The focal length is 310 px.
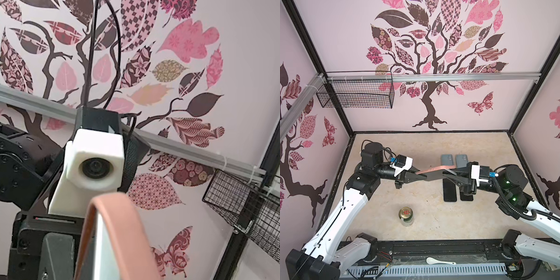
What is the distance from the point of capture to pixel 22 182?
11.16 inches

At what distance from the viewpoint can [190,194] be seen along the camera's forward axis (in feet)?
2.79

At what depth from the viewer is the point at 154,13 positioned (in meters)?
0.71

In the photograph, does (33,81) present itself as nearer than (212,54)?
Yes

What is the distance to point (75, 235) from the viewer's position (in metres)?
0.22

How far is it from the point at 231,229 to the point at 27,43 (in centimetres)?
70.1

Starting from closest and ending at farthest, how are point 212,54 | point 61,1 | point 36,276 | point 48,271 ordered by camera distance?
point 48,271 → point 36,276 → point 61,1 → point 212,54

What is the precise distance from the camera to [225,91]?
0.81 m

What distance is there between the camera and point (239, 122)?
33.35 inches

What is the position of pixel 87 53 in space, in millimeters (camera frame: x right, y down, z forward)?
(-119, -174, 679)

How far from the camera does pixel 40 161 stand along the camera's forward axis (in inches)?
11.59

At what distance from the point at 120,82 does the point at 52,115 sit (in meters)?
0.17

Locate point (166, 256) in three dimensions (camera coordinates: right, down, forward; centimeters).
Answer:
(6.8, 30.1, 86.5)

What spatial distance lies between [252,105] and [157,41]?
0.30 m

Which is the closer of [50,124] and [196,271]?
[50,124]

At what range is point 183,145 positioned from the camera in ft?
2.56

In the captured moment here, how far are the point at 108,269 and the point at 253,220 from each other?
864 millimetres

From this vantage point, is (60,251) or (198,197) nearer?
(60,251)

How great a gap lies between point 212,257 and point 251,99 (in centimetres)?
41.8

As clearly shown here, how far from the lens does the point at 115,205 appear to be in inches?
3.21

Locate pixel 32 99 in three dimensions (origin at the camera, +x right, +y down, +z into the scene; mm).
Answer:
(-224, -78, 624)

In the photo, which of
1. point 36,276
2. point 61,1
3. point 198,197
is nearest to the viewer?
point 36,276

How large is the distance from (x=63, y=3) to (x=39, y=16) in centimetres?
5.8
